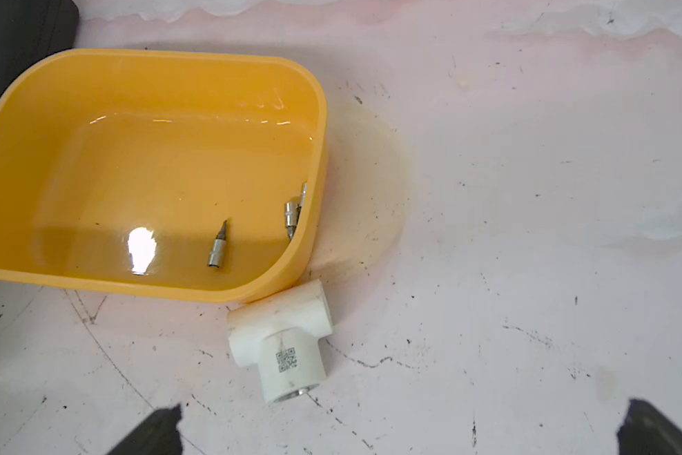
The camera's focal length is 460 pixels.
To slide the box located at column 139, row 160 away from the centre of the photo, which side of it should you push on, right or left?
Right.

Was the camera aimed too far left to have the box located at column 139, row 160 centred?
No.

